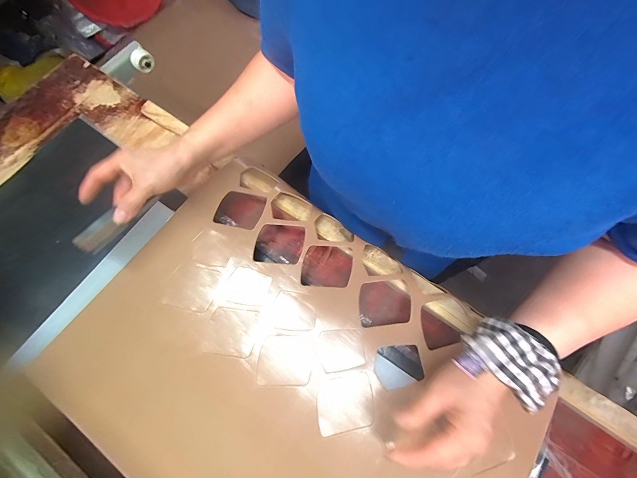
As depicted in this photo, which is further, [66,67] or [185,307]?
[66,67]

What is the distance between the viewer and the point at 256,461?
0.348m

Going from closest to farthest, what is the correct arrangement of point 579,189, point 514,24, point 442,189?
1. point 514,24
2. point 579,189
3. point 442,189

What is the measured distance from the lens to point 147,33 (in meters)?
1.152

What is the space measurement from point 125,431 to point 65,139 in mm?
505

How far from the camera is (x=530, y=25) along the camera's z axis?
14.2 centimetres

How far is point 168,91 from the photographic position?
123.7 cm

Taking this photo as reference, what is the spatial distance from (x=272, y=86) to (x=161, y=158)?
0.556 ft

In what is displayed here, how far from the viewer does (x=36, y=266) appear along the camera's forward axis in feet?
1.434

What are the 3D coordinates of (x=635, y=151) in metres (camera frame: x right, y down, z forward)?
(0.165, -0.046, 0.150)

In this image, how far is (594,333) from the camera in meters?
0.277

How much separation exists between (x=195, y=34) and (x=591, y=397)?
1656 millimetres

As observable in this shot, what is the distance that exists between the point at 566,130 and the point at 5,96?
6.498 ft

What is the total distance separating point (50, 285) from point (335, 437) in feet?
1.541

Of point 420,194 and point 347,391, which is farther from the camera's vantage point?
point 347,391

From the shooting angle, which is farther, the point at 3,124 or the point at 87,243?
the point at 3,124

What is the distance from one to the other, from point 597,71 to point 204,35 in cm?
154.3

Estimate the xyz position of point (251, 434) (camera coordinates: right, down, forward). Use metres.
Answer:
(-0.082, 0.240, 0.353)

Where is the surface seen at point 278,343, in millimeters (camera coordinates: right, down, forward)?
(-51, 134, 369)

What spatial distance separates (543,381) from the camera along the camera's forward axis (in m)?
0.257

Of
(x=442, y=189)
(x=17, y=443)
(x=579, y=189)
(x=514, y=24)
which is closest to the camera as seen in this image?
(x=514, y=24)

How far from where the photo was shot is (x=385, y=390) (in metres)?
0.352

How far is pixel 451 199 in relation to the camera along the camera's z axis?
21.2cm
